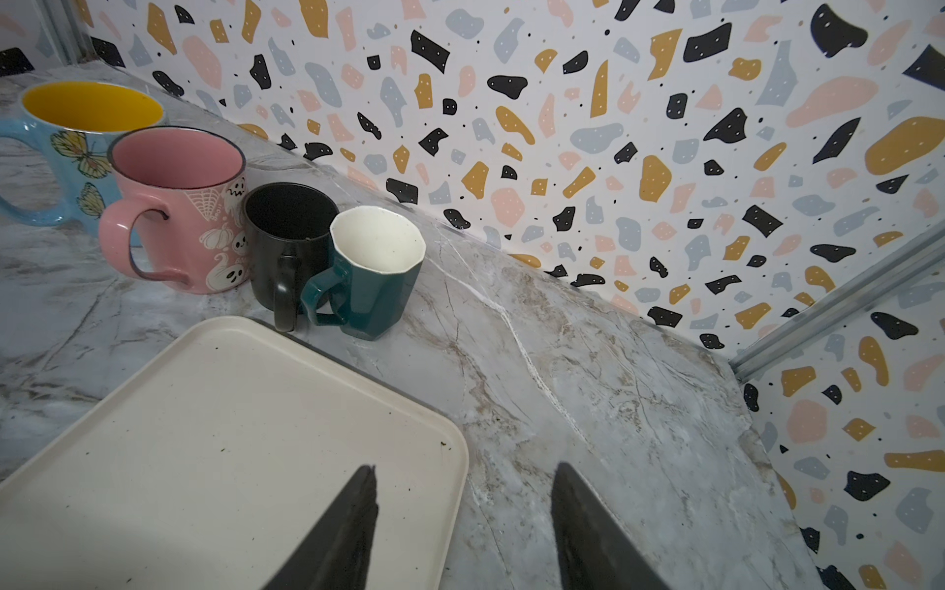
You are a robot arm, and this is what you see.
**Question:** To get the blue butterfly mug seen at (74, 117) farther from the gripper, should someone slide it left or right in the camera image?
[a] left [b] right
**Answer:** [a]

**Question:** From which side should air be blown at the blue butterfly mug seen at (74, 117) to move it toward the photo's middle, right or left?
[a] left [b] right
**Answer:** [a]

